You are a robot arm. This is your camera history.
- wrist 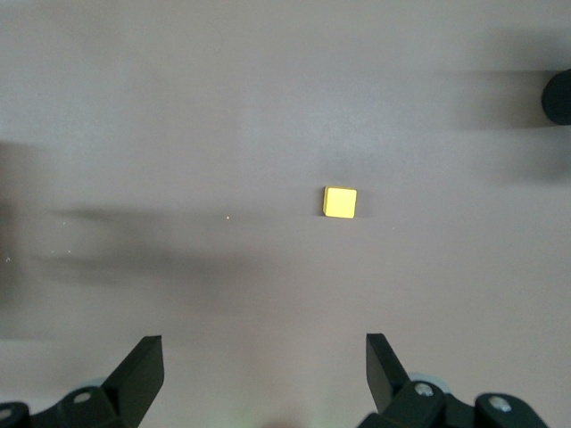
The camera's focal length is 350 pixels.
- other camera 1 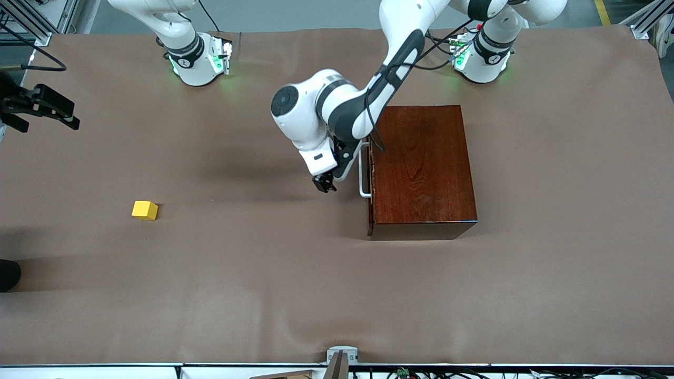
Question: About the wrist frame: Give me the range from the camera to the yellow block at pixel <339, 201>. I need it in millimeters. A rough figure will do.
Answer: approximately 604 mm

